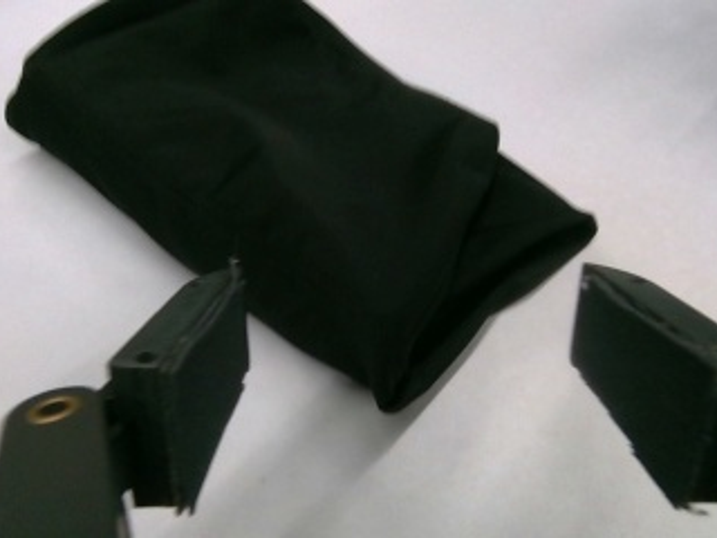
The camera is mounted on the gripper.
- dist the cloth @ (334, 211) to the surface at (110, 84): 11 centimetres
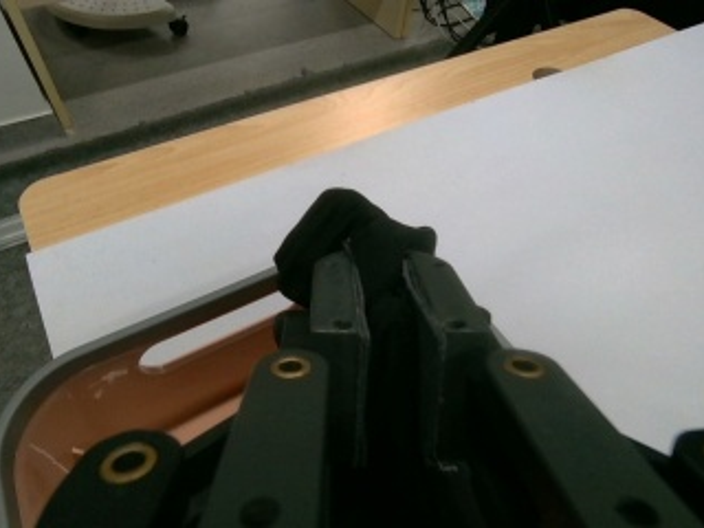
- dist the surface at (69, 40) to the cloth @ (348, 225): 183 centimetres
